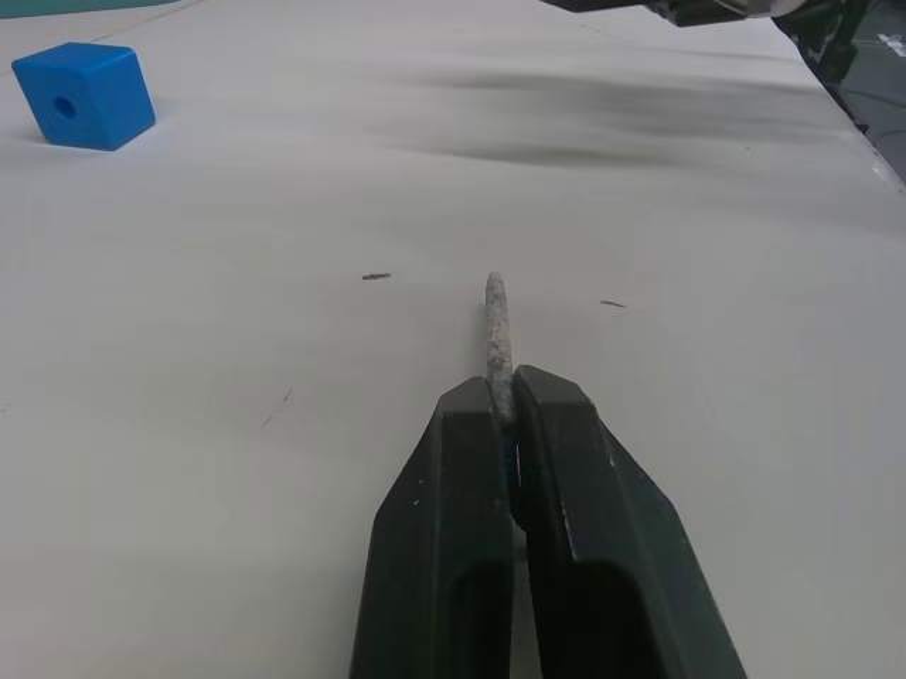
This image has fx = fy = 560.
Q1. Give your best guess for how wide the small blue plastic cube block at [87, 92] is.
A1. 3.9 cm

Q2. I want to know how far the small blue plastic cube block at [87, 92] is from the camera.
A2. 18.9 cm

